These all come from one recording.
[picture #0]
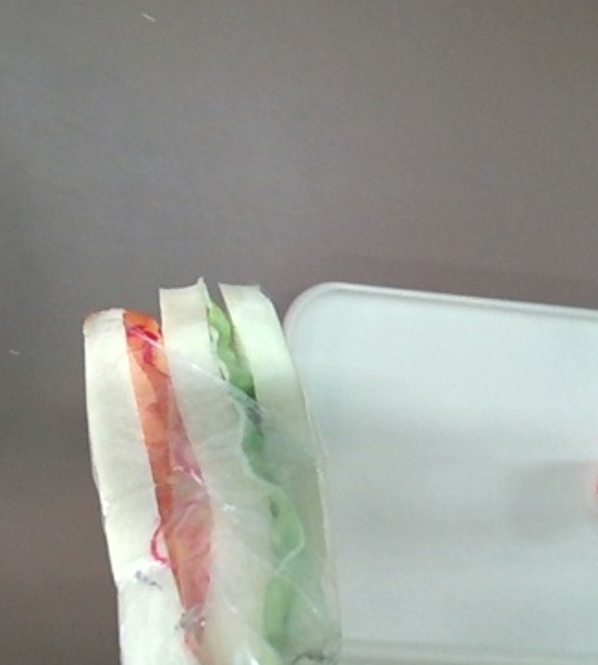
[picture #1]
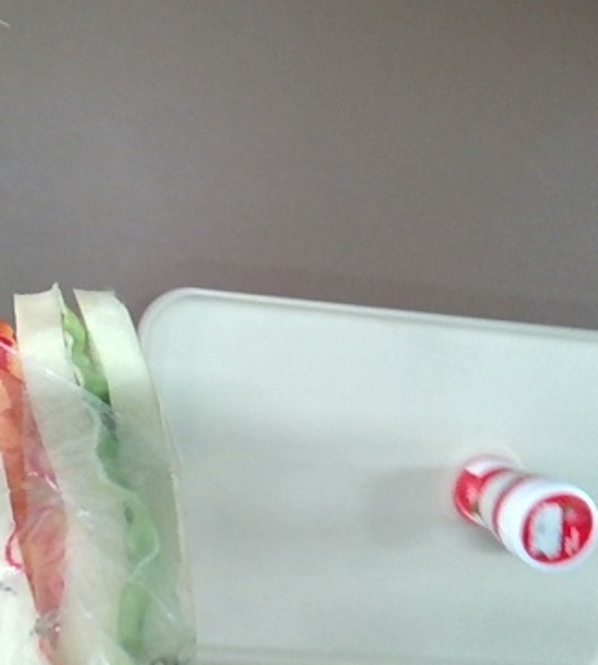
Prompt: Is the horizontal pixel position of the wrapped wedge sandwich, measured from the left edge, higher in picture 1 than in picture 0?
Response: no

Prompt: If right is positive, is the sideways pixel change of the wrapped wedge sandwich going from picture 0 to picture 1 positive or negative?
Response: negative

